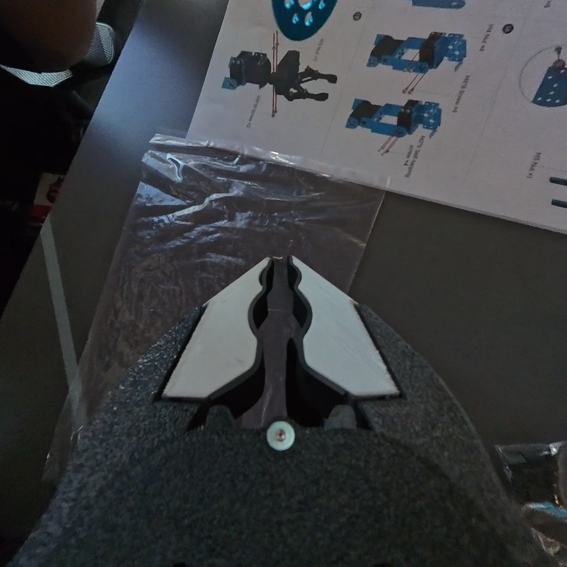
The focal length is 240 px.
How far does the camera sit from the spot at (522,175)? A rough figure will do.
~13 centimeters.
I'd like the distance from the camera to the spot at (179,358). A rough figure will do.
~7 centimeters.
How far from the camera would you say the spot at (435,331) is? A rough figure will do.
~14 centimeters.
